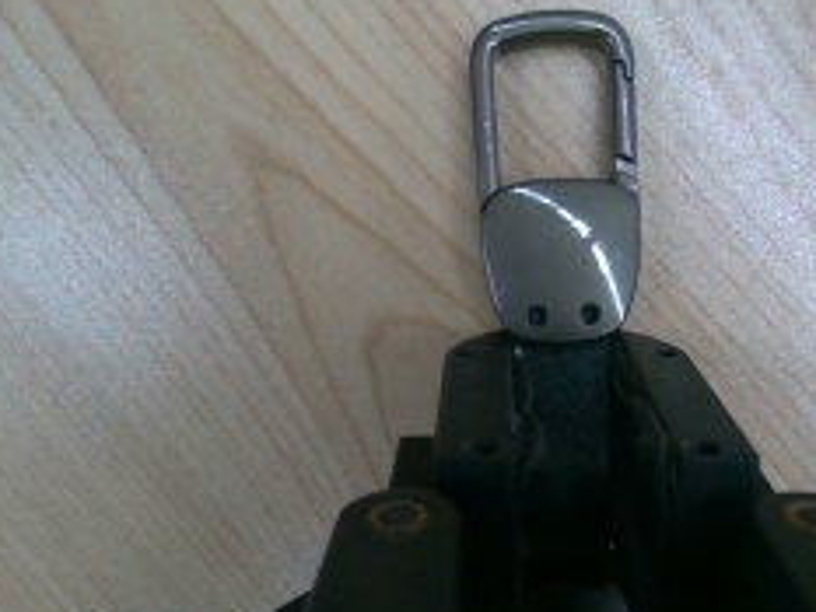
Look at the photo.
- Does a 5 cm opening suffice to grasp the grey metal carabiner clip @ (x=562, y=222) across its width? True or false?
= True.
